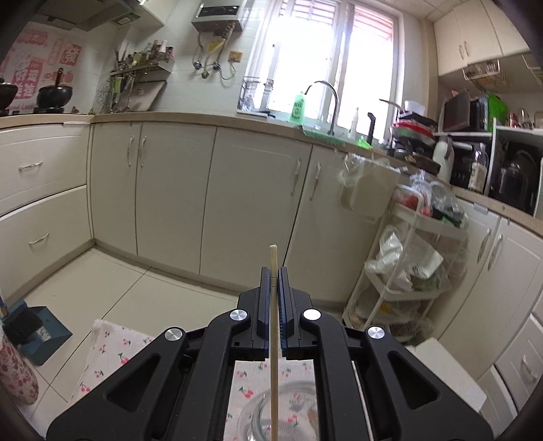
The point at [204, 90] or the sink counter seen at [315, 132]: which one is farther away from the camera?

point at [204, 90]

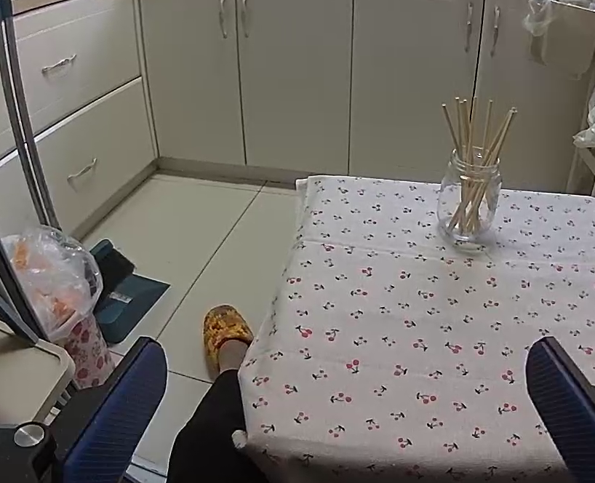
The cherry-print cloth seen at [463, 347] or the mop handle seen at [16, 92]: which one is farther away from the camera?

mop handle

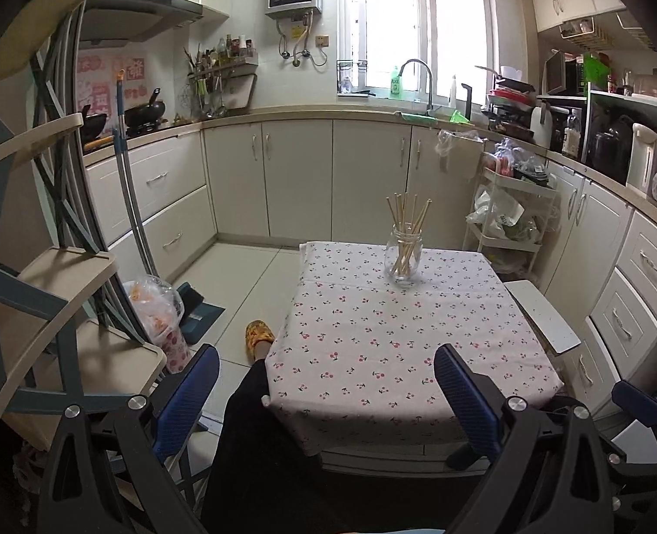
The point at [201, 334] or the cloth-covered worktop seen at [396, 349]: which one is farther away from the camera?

point at [201, 334]

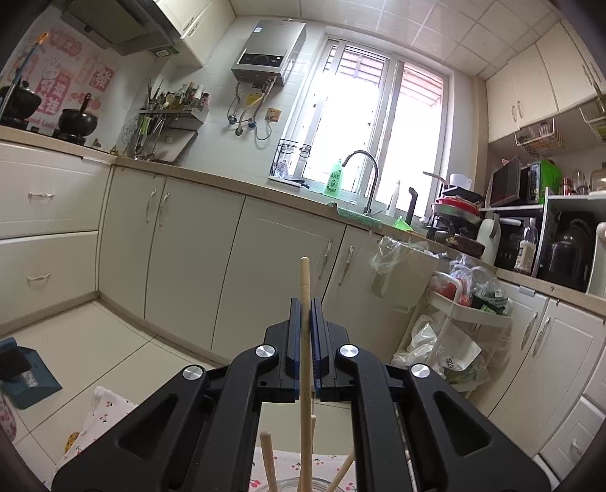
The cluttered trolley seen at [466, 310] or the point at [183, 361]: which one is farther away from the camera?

point at [183, 361]

